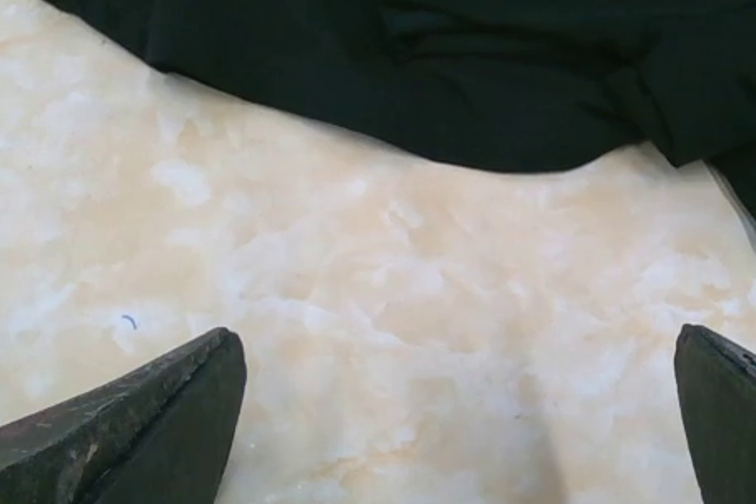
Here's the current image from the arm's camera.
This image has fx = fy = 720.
Prompt: how far sideways is the black garment at 521,4 from the tool tip
Use cm. Reply in plain English.
Response: Probably 2.1 cm to the right.

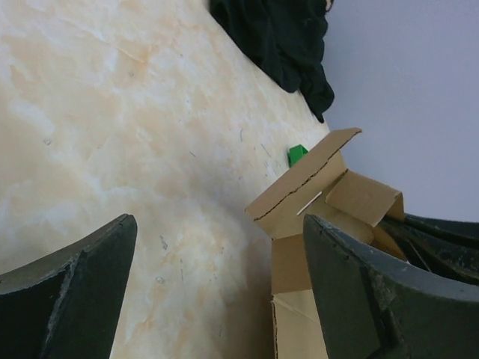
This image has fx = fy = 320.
Prompt: how far sideways is the box at 319,188 from the tool tip
Use cm. Reply in plain English.
Response: Probably 8.1 cm to the right.

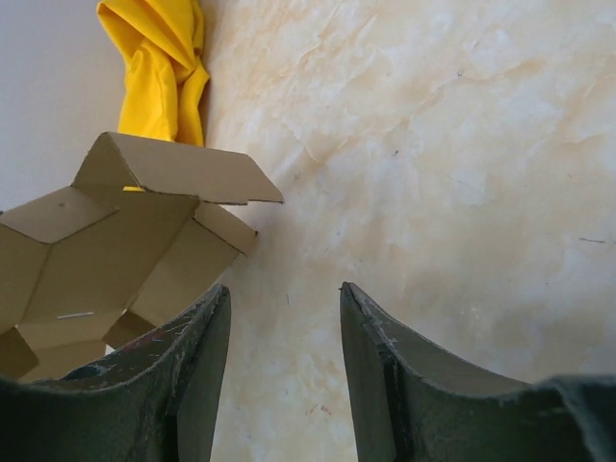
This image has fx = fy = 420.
Prompt: how far sideways is the box at 88,264 from the tool tip
Use cm. Reply in plain English.
Response: Probably 13.0 cm to the left.

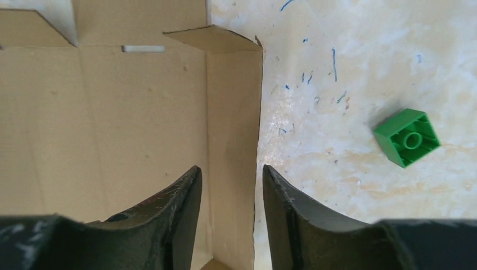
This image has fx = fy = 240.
Prompt: how far sideways is the green cube at 406,137 from the tool tip
Use cm. Reply in plain English.
Response: Probably 12.8 cm to the right.

